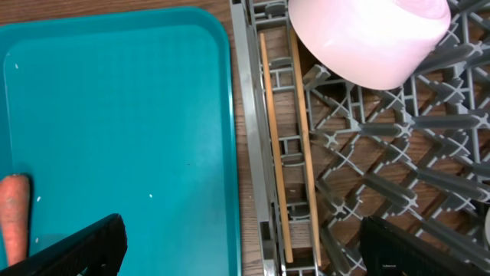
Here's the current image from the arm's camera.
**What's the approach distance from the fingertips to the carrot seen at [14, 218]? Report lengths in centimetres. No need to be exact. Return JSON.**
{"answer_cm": 15}

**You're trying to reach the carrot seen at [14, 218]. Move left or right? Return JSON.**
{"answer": "left"}

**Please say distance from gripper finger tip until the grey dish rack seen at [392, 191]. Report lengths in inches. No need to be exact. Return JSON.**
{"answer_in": 6}

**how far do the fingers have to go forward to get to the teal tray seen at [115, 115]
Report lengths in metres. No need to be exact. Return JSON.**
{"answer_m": 0.21}

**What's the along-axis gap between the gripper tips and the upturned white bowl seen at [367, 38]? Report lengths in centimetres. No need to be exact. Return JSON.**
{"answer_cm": 10}

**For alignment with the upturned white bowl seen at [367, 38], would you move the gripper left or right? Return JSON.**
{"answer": "right"}

